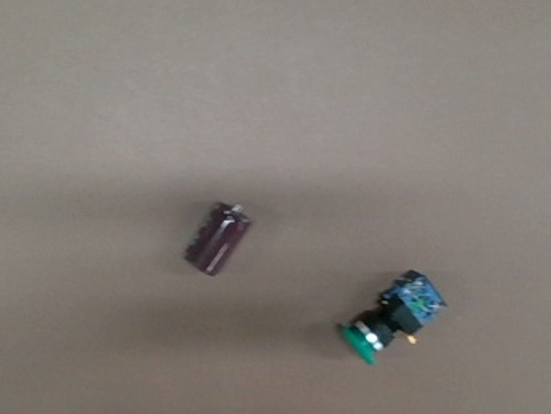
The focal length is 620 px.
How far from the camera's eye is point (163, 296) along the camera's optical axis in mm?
485

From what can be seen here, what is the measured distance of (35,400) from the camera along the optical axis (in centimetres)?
48.4

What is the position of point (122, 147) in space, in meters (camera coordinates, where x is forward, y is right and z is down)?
(0.472, -0.116, -0.044)

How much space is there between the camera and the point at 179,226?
1.578 ft

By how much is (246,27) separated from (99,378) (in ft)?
0.97

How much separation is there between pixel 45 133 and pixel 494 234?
1.181ft

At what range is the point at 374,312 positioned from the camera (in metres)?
0.49

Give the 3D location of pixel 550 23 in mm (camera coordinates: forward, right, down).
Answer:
(492, 210, -139)

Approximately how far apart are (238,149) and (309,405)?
21.8 centimetres

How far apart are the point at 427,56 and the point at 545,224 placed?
16.6cm

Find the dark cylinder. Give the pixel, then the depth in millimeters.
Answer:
(218, 237), 461 millimeters

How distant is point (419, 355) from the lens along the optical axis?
509 millimetres

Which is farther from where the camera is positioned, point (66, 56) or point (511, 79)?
point (511, 79)

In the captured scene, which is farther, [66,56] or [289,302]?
[289,302]

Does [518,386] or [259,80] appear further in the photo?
[518,386]

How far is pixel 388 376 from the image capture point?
50.8 centimetres

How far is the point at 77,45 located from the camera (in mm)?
462

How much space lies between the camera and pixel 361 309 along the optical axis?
50.1cm
